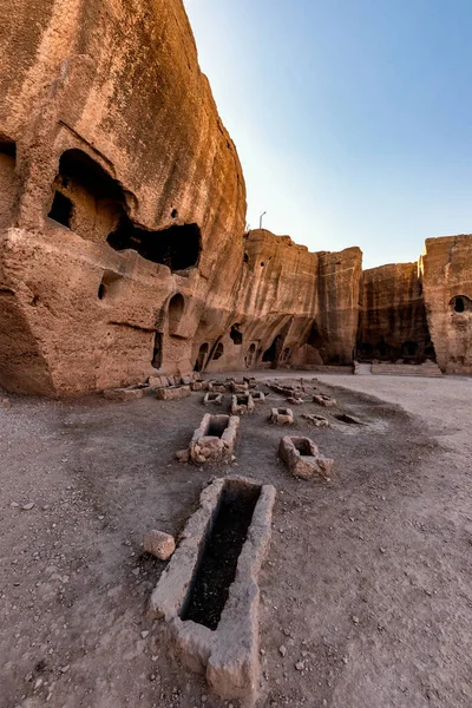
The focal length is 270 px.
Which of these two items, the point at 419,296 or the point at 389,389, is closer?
the point at 389,389

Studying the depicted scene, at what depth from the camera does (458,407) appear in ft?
27.1

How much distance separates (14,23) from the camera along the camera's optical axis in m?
5.79

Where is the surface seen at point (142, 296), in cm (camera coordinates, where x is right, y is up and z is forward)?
(-337, 206, 961)

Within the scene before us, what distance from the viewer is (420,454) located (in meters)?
4.91

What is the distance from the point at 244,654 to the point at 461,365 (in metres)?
22.2

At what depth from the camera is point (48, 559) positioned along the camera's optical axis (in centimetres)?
240

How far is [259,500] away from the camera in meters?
3.19

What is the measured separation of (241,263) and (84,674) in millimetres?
15891

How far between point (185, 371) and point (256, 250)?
10092 mm

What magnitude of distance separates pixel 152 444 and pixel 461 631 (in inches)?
181

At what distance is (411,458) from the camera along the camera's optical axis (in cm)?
478

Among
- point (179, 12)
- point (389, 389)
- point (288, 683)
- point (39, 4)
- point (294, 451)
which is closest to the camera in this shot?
point (288, 683)

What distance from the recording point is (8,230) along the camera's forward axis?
235 inches

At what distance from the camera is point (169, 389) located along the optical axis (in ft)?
29.2

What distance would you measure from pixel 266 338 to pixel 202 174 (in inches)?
502

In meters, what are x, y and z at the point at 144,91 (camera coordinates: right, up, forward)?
(-2.57, 7.38, 7.52)

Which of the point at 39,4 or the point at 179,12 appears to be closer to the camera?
the point at 39,4

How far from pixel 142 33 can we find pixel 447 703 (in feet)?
40.5

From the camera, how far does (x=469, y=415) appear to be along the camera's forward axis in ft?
23.9

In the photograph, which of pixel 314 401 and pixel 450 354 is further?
pixel 450 354

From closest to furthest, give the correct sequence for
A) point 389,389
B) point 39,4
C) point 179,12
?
1. point 39,4
2. point 179,12
3. point 389,389

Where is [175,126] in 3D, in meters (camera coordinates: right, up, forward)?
(-1.97, 7.36, 8.66)
